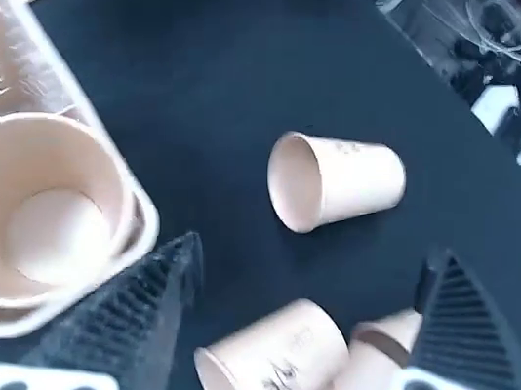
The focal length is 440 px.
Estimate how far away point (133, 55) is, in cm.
35.4
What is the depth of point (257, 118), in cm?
37.8
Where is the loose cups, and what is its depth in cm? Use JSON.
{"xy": [339, 182], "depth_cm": 32.2}
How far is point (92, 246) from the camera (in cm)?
32.1
